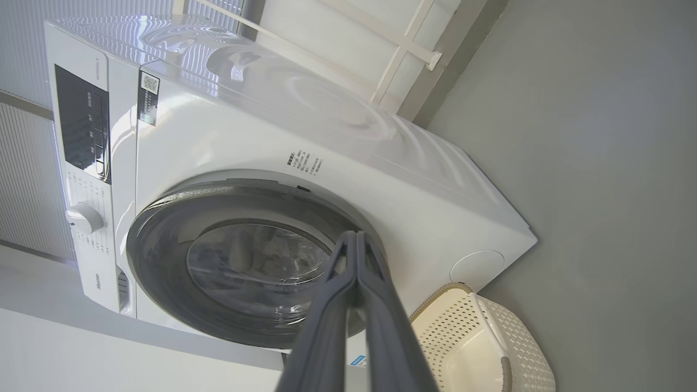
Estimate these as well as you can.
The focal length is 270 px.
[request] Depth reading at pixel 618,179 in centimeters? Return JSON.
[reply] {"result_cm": 42.3}
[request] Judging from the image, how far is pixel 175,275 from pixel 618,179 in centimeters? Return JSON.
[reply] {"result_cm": 79.6}
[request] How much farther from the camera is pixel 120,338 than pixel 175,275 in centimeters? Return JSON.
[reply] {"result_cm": 77.0}
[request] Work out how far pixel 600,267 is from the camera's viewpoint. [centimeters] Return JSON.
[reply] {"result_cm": 40.6}
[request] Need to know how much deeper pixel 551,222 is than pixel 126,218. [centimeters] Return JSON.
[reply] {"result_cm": 7.2}
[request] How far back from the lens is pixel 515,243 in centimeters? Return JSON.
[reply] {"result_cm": 48.5}
